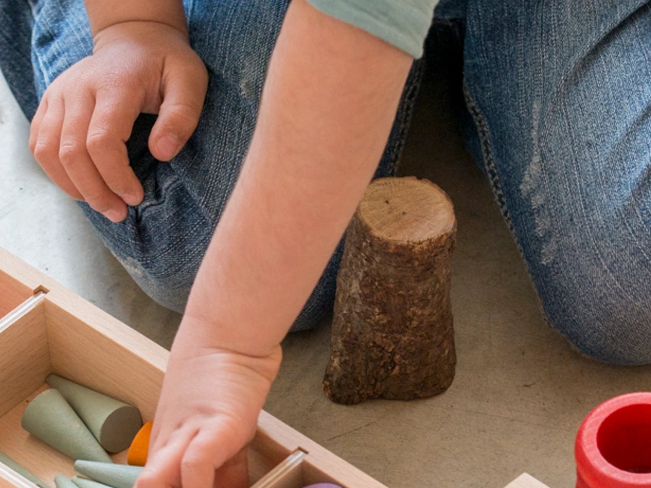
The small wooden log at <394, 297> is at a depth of 0.89 m.
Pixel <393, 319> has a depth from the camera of 0.91 m.
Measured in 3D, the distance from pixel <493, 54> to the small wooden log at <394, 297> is 0.13 m.
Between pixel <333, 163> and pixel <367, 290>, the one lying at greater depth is pixel <367, 290>.
